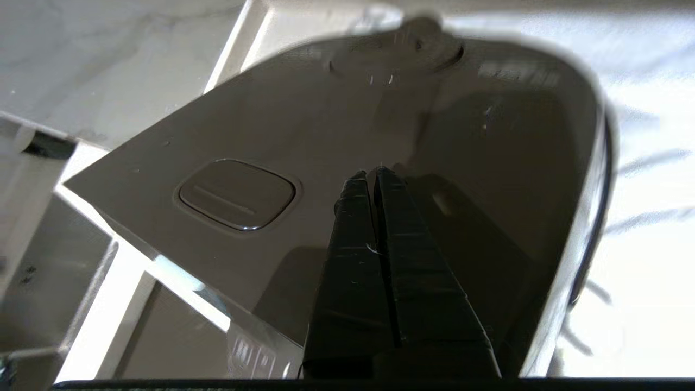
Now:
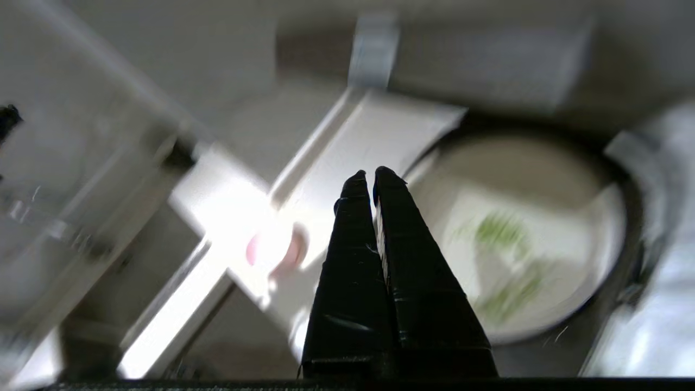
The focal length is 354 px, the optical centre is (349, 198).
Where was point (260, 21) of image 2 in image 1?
out of view
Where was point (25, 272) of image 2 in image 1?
out of view
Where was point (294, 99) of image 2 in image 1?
[163, 56]
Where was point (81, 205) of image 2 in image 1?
out of view
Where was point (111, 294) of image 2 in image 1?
[26, 308]
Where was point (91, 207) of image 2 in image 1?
out of view
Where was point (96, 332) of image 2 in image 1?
[23, 351]
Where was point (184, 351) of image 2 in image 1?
[124, 360]
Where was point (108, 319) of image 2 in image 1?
[34, 332]
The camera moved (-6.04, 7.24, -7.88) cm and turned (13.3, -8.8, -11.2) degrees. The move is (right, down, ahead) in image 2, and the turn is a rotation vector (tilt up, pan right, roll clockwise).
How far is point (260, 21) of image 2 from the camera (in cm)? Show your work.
Same point in image 1: out of view, so can't triangulate
Estimated depth ≈ 66.0 cm
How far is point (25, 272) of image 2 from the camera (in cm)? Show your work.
Same point in image 1: out of view, so can't triangulate
Estimated depth ≈ 102.4 cm
